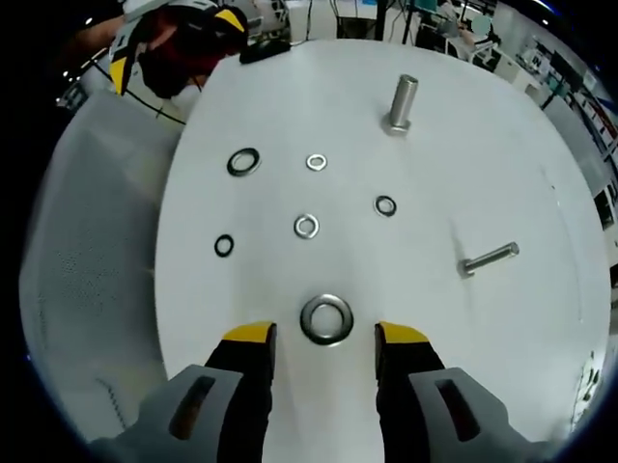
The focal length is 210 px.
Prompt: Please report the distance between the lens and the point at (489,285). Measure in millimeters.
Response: about 129 millimeters

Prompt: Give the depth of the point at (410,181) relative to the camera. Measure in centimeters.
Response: about 16.5 centimeters

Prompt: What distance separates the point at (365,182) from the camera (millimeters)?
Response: about 166 millimeters

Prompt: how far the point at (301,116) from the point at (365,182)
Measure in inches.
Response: about 4.4 inches

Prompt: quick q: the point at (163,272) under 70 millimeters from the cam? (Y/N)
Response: N

